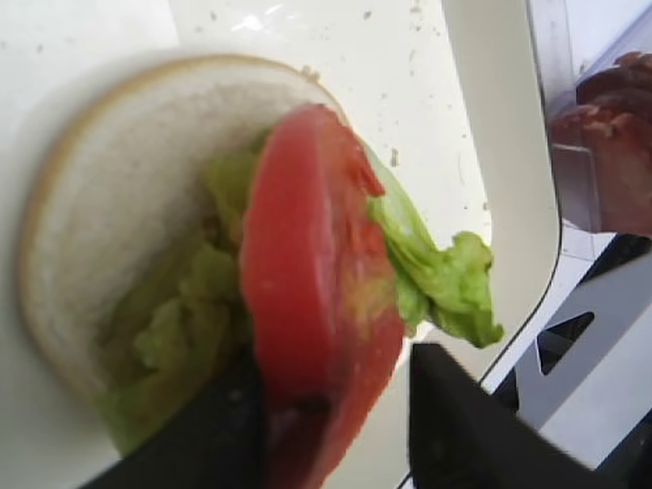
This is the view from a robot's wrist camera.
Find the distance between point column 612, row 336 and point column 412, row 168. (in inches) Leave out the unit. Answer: 10.1
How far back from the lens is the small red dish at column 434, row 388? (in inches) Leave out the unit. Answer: no small red dish in this image
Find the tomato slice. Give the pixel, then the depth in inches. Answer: column 316, row 292, 3.9 inches
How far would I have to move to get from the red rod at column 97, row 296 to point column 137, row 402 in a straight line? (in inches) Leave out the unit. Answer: no red rod in this image
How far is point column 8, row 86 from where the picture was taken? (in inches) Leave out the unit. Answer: 4.8
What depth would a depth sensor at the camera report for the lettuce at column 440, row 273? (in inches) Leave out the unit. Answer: 6.3
